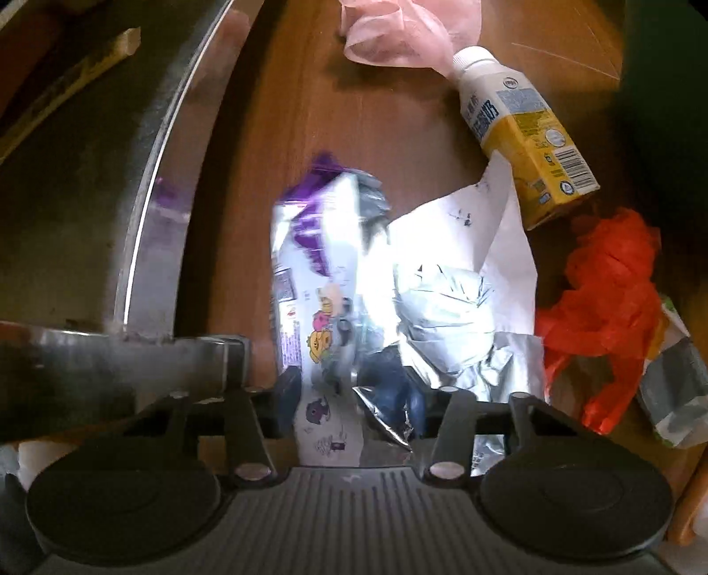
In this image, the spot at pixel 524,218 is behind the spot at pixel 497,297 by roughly 3.1 cm.
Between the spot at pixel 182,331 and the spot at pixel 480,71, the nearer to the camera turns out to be the spot at pixel 480,71.
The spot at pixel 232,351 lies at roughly 17.5 cm from the camera.
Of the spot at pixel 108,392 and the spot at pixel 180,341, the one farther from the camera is the spot at pixel 180,341.
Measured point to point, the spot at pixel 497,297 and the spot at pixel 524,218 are 6.9 cm apart.
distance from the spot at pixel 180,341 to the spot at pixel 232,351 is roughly 4.8 cm
